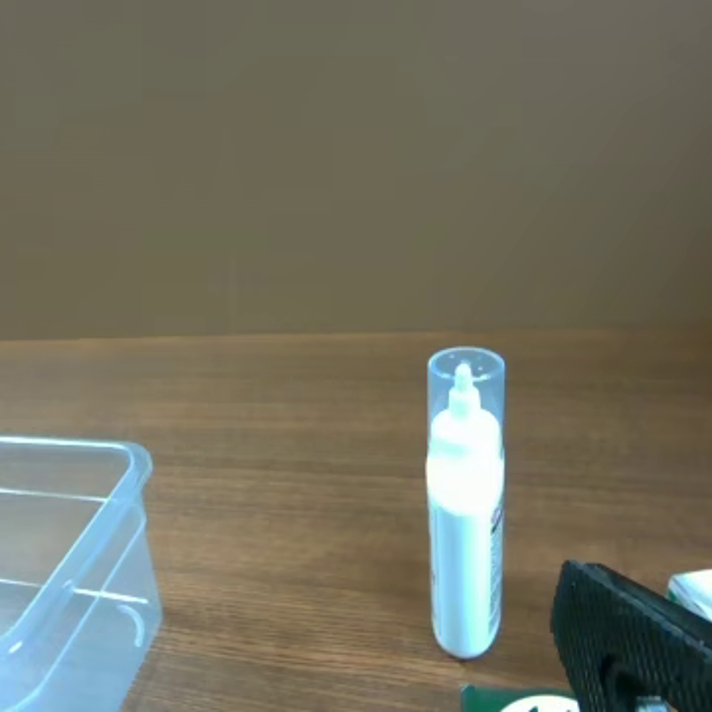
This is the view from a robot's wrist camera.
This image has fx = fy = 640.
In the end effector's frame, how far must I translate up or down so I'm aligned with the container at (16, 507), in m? 0.148 down
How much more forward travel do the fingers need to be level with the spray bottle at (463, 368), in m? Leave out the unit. 0.153
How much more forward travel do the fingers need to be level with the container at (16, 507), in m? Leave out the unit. 0.208
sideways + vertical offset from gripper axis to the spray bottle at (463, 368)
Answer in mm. 77 right, 38 down
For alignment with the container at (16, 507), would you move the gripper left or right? left
